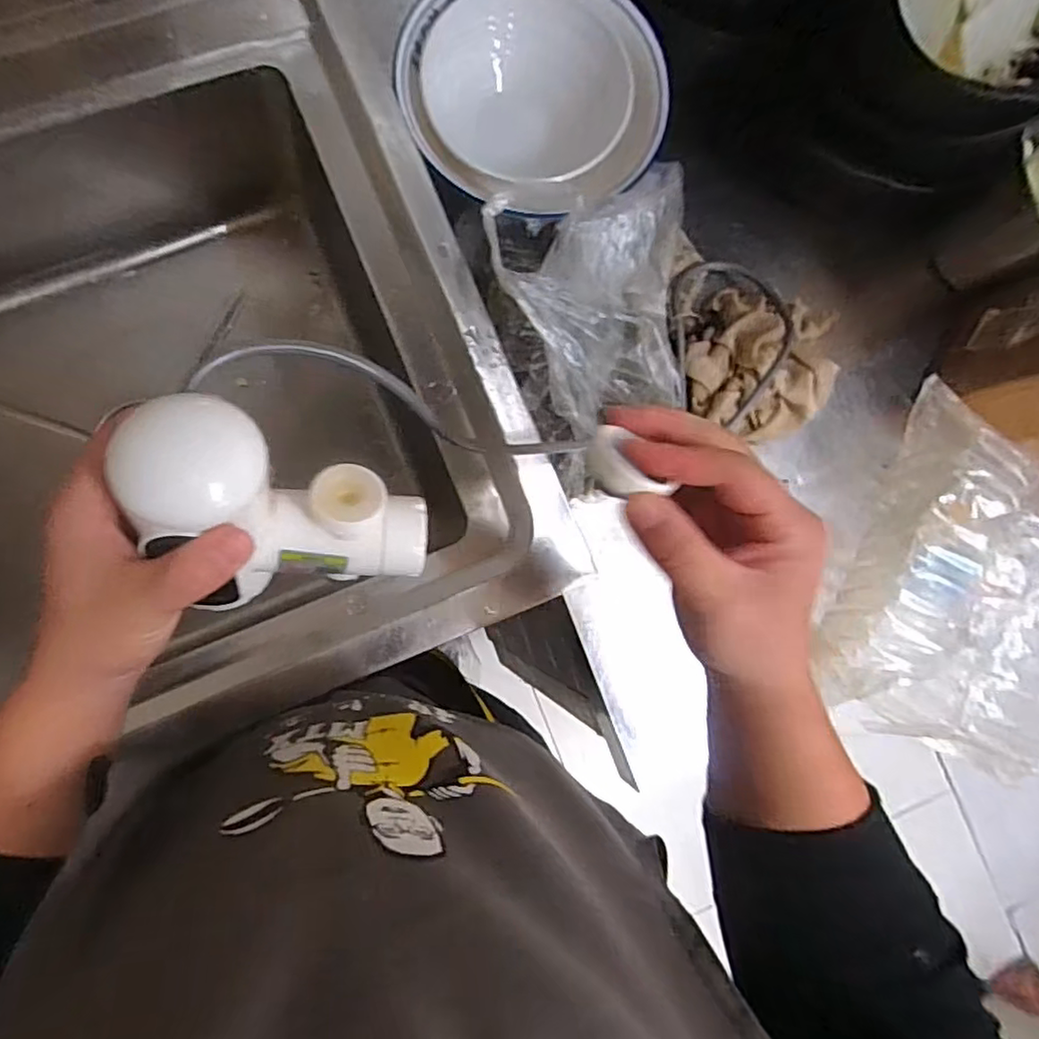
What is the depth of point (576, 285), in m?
0.458
